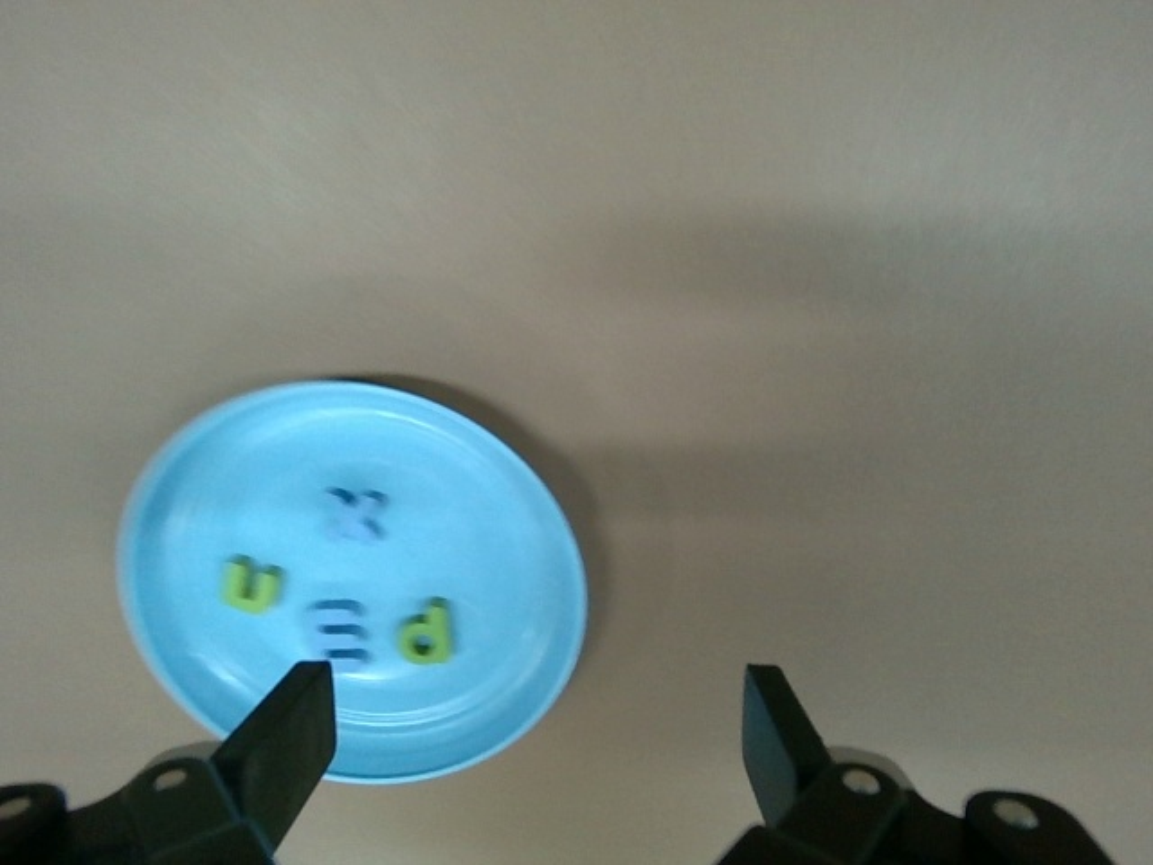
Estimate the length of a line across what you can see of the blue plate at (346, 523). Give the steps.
Physical size: about 20.0 cm
Opposite edges: (134, 493), (573, 665)
Apparent size = sqrt((573 - 134)^2 + (665 - 493)^2) = 471 px
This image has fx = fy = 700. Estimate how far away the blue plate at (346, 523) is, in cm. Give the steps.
Distance = focal length * physical size / apparent size = 700 * 20.0 / 471 = 29.7 cm
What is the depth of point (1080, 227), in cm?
28.5
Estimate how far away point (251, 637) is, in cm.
33.1
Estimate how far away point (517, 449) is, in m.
0.310
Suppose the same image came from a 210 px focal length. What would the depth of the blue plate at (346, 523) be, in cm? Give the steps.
Distance = focal length * physical size / apparent size = 210 * 20.0 / 471 = 8.9 cm
